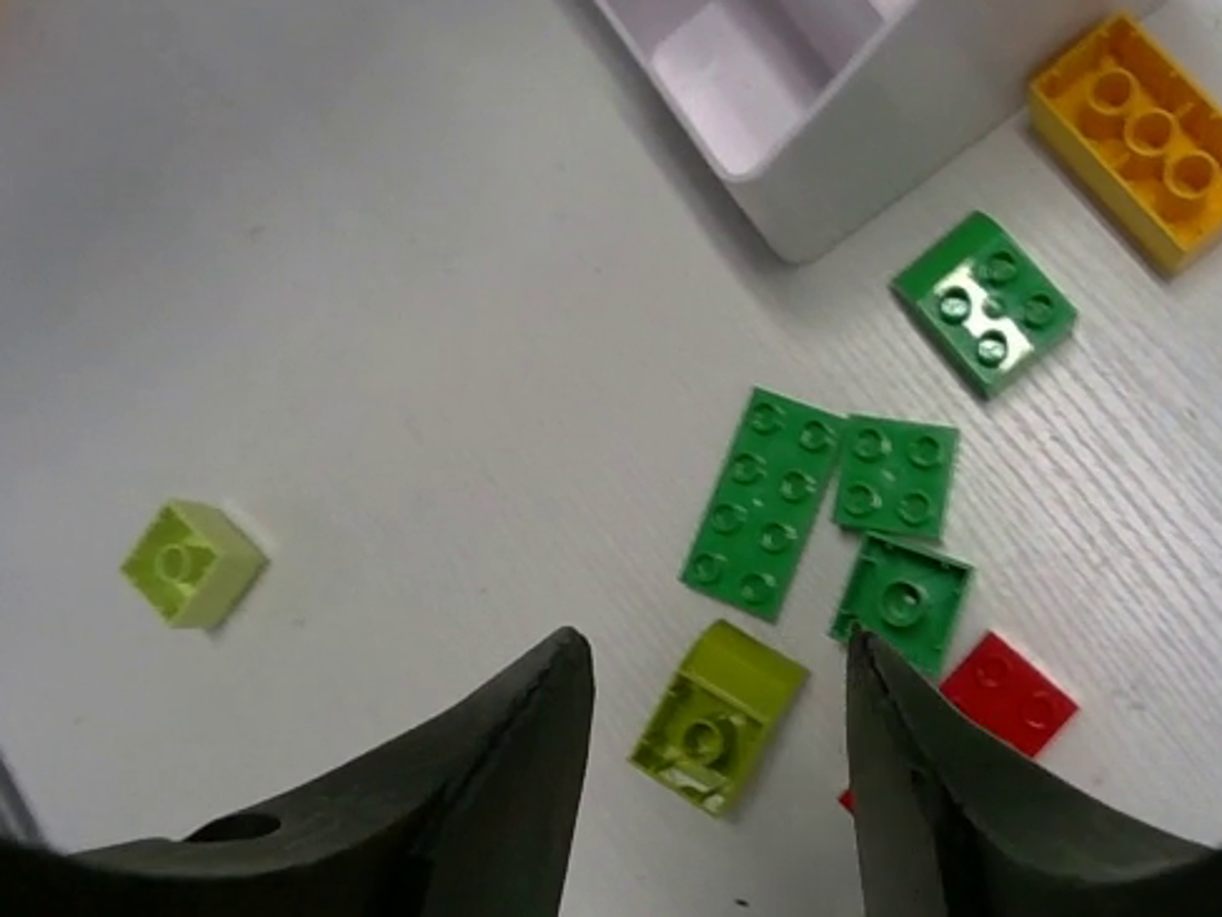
Which of the dark green brick at pixel [972, 291] or the red lego at pixel [995, 685] sits with a smaller gap to the image's lower border?
The red lego.
Suppose two grippers wait at opposite side edges of the image. Which one, right or left, has the longer reach to the red lego at pixel [995, 685]?
Left.
